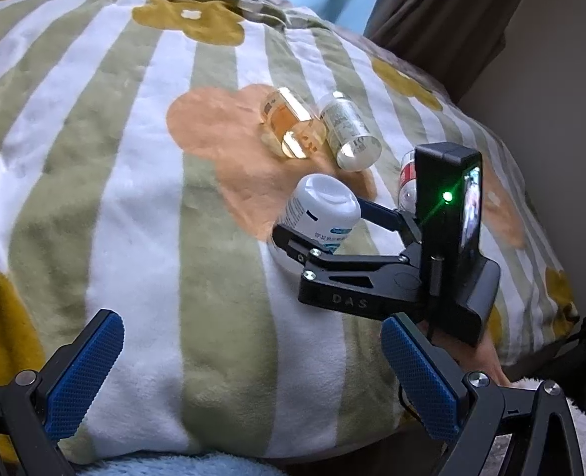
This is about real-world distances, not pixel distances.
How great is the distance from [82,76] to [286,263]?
0.354 m

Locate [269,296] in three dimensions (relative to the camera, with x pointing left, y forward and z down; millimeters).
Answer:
(19, 249, 48)

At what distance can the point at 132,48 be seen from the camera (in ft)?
1.184

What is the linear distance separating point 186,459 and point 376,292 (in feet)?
0.578

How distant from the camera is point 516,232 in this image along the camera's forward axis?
1.945 ft

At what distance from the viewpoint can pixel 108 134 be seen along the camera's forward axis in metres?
0.265

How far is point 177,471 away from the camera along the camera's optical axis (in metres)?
0.154

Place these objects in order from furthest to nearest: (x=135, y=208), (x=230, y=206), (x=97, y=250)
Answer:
1. (x=230, y=206)
2. (x=135, y=208)
3. (x=97, y=250)

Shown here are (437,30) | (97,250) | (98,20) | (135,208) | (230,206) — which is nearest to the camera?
(97,250)

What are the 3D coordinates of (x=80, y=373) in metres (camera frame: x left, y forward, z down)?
(0.061, 0.068, 0.041)

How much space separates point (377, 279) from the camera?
0.179m

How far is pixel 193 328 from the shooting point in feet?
0.681

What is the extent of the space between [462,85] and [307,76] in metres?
1.345

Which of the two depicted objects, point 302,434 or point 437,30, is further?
point 437,30

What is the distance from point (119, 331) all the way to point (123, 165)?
8.24 inches

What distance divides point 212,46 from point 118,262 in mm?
432

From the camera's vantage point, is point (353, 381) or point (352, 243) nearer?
point (353, 381)

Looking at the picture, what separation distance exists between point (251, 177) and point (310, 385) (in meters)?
0.211

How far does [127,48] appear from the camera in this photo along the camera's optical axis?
357mm

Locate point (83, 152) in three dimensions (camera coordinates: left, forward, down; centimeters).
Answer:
(20.0, 24.1, -8.4)

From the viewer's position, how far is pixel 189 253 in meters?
0.239

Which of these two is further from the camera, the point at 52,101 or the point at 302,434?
the point at 52,101

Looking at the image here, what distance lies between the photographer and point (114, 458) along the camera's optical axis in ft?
0.485
